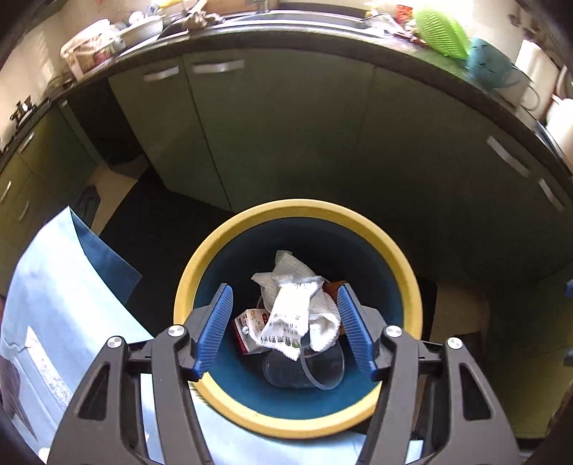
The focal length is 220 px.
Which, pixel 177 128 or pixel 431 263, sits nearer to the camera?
pixel 177 128

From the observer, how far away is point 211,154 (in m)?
0.630

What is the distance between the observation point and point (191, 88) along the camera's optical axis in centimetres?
41.2

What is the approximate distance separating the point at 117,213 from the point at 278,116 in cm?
115.3

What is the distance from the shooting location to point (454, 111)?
0.788 feet

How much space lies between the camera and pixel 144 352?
6.5 centimetres

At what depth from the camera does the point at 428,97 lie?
0.249m

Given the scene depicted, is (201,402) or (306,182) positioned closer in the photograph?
(201,402)

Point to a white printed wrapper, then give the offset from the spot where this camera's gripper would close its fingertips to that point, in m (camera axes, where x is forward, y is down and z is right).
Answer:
(287, 322), offset (0.081, 0.055, 0.003)

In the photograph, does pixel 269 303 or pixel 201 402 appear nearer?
pixel 201 402

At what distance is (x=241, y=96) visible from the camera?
403 mm

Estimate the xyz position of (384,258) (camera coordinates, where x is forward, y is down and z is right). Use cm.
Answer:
(21.2, 2.5, 10.4)

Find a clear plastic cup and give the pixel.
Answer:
[304,368]

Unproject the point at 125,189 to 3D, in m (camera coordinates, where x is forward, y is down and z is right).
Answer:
(1.115, -0.286, -1.005)

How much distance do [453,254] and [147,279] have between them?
1196 millimetres

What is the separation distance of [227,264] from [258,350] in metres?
0.115

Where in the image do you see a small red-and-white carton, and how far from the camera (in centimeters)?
(249,327), 24.7 centimeters

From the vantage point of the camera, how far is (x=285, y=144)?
486mm

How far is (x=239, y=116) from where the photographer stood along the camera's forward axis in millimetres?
457

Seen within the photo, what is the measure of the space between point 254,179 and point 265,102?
11.33 inches
